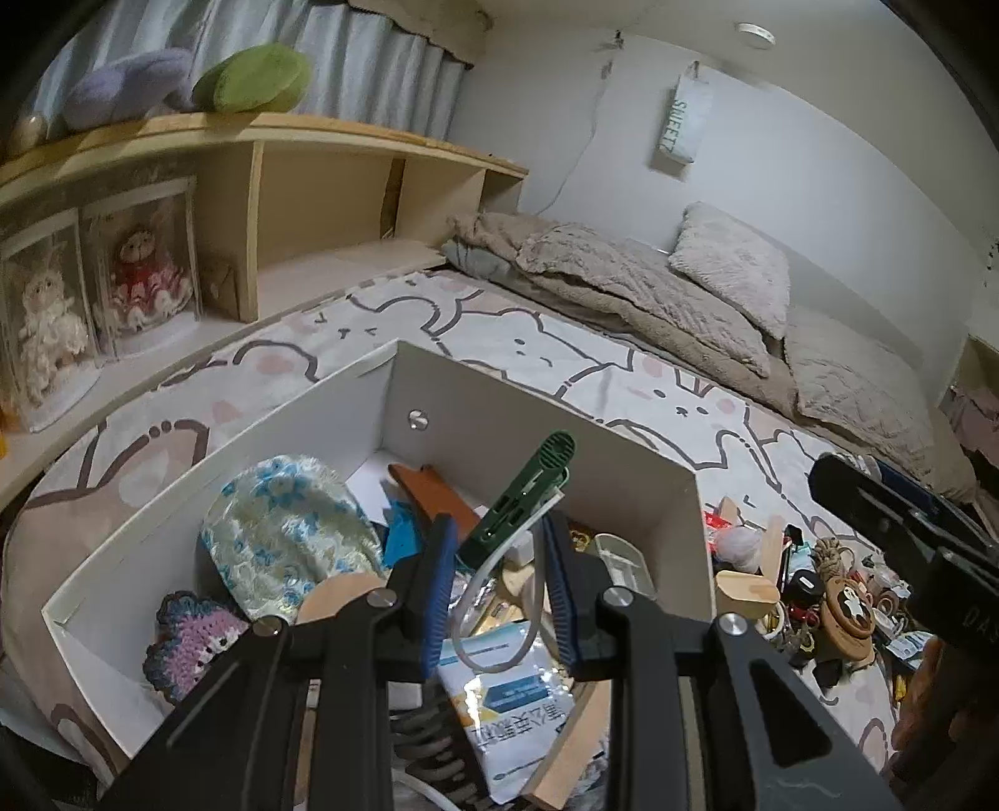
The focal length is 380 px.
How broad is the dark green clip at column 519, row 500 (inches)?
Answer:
0.5 inches.
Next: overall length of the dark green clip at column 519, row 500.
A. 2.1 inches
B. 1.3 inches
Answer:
A
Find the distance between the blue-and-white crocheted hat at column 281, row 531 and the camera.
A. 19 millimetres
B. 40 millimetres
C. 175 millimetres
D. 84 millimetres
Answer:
C
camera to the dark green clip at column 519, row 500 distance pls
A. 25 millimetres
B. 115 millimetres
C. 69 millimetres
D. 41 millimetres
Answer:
B
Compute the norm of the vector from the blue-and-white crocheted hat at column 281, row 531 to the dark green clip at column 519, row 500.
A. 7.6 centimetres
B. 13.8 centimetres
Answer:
B
